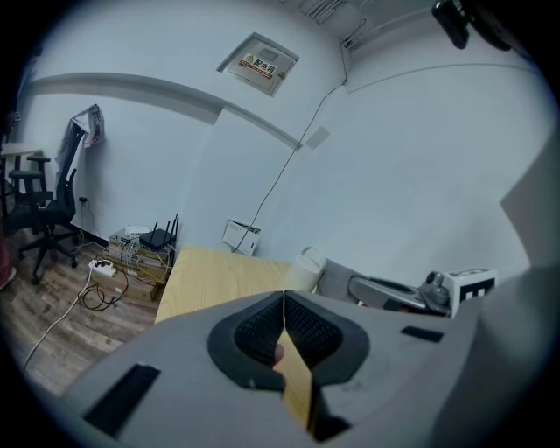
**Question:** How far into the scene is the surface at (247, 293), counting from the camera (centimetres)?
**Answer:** 32.4

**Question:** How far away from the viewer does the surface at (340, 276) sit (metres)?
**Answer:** 0.185

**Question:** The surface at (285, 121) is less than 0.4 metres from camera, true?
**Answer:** Nope

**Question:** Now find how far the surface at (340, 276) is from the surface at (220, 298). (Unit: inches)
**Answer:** 10.5

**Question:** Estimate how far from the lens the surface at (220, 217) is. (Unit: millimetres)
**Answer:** 965

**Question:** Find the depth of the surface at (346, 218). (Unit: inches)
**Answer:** 23.5

